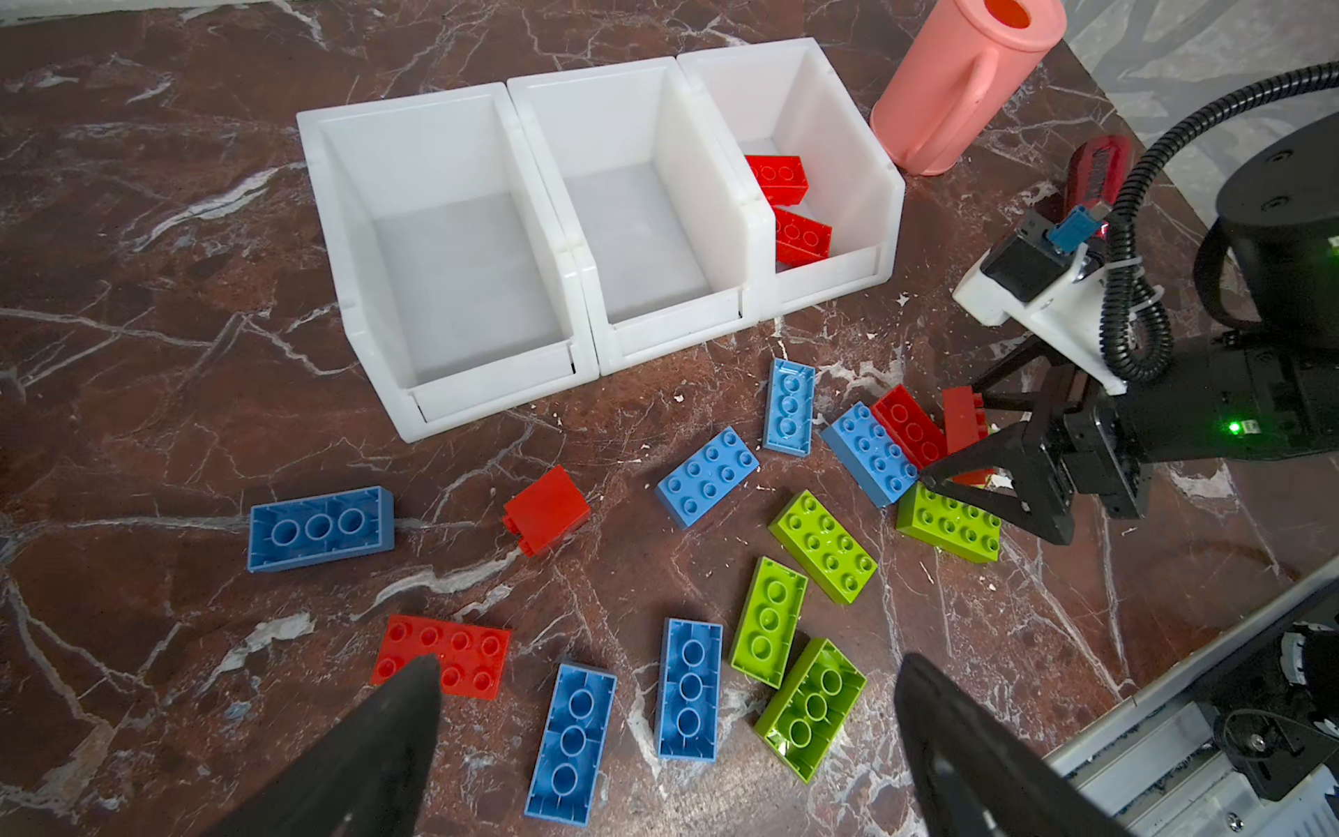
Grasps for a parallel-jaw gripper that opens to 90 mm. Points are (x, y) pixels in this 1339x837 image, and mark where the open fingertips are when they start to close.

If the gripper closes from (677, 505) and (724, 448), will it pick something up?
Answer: No

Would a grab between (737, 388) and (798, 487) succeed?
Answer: No

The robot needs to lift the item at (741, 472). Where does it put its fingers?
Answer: [[679, 446], [729, 513]]

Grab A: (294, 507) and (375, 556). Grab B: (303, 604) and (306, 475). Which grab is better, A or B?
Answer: B

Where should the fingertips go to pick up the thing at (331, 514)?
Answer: [[334, 583], [335, 483]]

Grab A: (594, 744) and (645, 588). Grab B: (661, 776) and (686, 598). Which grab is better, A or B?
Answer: B

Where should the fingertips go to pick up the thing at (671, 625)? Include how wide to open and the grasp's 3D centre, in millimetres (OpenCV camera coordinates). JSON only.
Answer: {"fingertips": [[628, 674], [738, 692]], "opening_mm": 67, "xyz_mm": [10, 146, 275]}

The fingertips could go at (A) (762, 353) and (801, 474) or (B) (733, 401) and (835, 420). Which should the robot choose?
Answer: A

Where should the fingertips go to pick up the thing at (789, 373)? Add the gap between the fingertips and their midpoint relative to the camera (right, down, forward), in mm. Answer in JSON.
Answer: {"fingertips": [[781, 472], [786, 353]], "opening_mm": 89, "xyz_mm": [86, -5, 345]}

